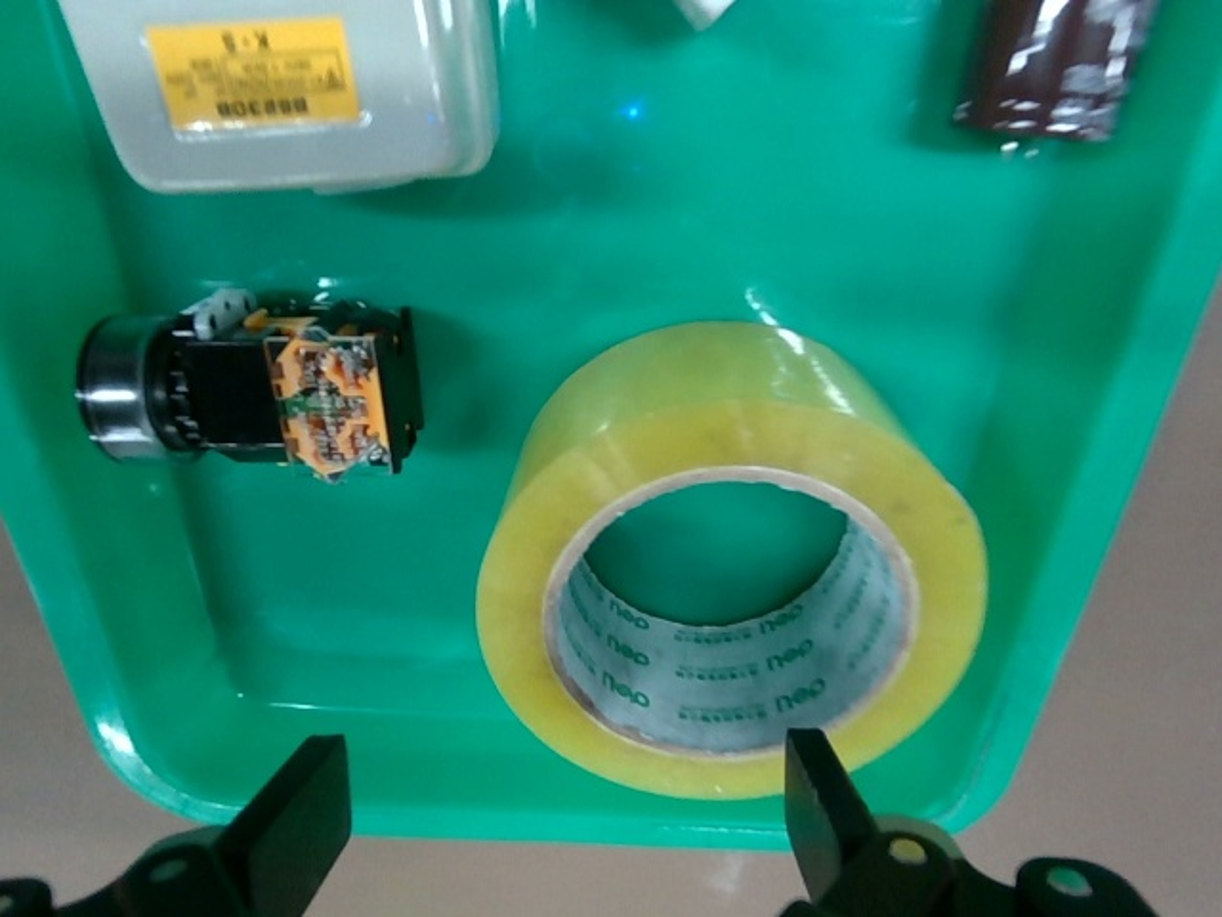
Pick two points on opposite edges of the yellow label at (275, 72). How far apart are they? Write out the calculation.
True span ≈ 3.0 cm
Endpoints: (159, 79), (352, 69)
Apparent span = √((352 - 159)² + (79 - 69)²) = 193 px
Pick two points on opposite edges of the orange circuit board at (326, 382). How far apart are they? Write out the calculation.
True span ≈ 3.4 cm
Endpoints: (308, 317), (351, 468)
Apparent span = √((351 - 308)² + (468 - 317)²) = 157 px
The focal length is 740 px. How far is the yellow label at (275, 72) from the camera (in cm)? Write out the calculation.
Distance = focal length · true span / apparent span = 740 · 3.0 / 193 = 11.5 cm
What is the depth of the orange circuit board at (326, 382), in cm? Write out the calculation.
Distance = focal length · true span / apparent span = 740 · 3.4 / 157 = 16.0 cm
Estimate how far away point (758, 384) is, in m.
0.145
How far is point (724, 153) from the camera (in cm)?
16.2
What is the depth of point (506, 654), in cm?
16.7
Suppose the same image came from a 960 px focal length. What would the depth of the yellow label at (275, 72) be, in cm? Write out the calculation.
Distance = focal length · true span / apparent span = 960 · 3.0 / 193 = 14.9 cm
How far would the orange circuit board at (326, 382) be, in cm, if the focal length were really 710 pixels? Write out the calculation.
Distance = focal length · true span / apparent span = 710 · 3.4 / 157 = 15.4 cm
